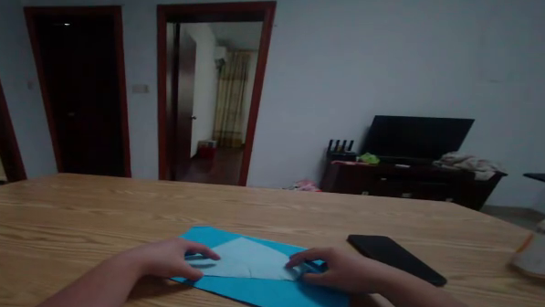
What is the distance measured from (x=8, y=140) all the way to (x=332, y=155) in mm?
2646

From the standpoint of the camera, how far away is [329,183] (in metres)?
2.562

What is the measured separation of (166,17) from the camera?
7.830 ft

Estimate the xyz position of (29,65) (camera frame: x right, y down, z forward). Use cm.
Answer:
(-195.8, -98.4, 222.8)

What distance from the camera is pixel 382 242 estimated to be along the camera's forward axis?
0.576 metres

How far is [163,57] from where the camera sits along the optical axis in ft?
7.827

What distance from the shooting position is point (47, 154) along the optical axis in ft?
8.084

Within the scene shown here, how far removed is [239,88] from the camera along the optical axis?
20.309 feet

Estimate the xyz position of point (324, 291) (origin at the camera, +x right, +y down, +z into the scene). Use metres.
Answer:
(0.075, 0.242, 0.367)

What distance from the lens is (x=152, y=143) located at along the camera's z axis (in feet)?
8.331

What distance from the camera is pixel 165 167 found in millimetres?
2694

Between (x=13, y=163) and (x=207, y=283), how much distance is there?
265.3 cm

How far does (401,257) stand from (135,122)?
8.096ft

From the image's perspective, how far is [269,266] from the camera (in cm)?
41.2

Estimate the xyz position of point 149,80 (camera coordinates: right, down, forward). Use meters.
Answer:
(-0.990, -0.779, 2.401)
